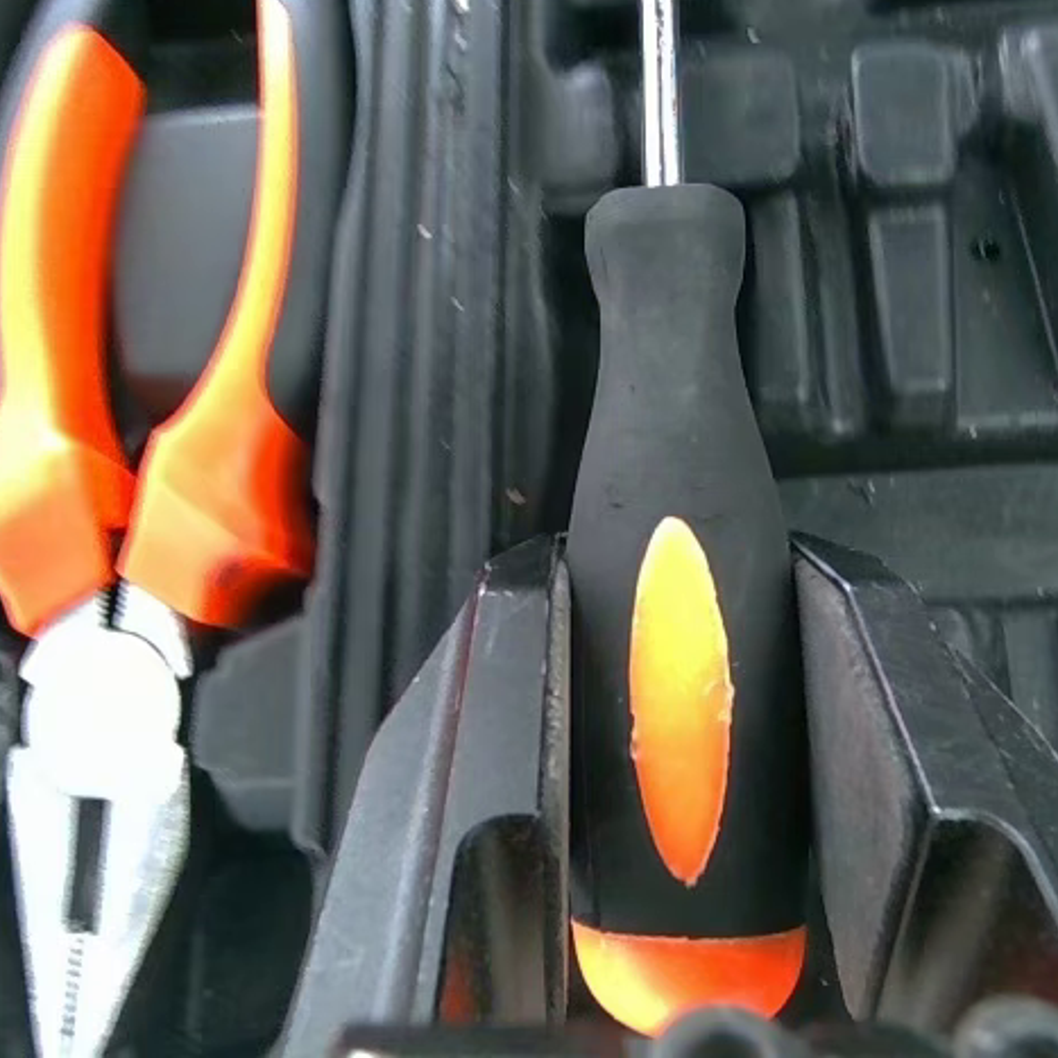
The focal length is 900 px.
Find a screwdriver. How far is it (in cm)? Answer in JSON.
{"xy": [687, 785], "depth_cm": 7.5}
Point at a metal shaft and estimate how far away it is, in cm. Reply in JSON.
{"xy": [669, 152], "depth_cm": 11.3}
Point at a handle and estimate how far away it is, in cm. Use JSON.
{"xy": [220, 535], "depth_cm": 10.7}
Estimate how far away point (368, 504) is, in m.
0.104
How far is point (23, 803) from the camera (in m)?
0.105
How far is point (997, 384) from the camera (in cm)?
10.7
